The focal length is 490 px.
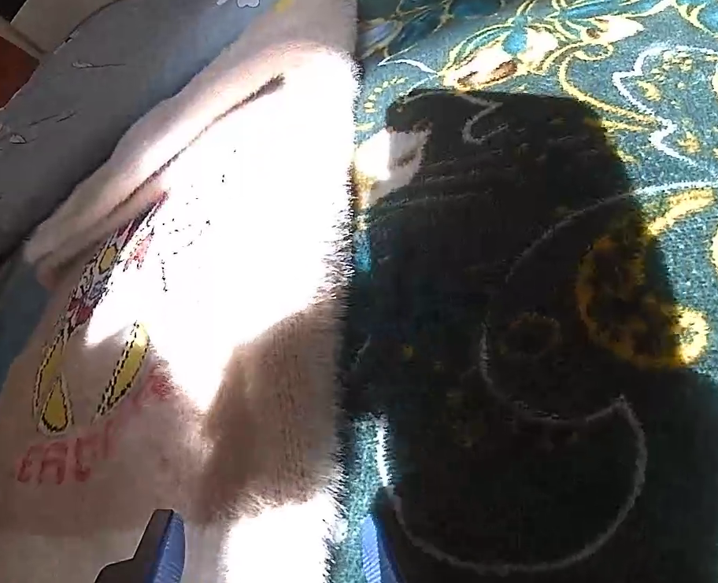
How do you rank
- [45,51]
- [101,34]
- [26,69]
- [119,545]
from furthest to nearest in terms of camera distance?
[45,51] > [26,69] > [101,34] > [119,545]

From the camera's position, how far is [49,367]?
26.1 cm

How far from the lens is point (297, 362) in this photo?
149 millimetres

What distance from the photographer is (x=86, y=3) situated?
4.856 feet

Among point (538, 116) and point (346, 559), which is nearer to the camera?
point (346, 559)

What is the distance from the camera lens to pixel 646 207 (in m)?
0.120

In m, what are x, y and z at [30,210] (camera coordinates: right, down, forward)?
(-0.559, -0.174, 0.705)

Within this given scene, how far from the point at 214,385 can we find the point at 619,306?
0.130 meters

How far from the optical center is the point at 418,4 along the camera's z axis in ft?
1.024

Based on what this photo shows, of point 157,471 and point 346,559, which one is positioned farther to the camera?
point 157,471

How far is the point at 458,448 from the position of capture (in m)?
0.113

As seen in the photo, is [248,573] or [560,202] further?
[560,202]

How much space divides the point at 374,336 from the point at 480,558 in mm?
74

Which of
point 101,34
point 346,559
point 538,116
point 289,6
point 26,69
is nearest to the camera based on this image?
point 346,559

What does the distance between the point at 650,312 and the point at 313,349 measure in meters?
0.100

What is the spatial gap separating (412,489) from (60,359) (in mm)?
242

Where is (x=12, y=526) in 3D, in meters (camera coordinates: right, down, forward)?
(-0.180, 0.117, 0.183)

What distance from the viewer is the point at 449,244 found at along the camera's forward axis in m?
0.155

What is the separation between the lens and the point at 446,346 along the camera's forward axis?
5.21 inches

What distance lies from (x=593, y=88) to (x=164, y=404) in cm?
20.5

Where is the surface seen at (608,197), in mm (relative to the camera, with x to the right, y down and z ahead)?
(75, -31, 130)

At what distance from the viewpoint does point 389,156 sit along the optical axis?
0.205 metres

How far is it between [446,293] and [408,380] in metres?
0.029
